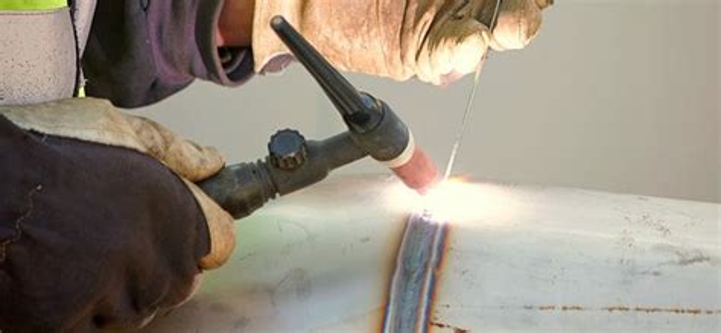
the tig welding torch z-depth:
1.009 m
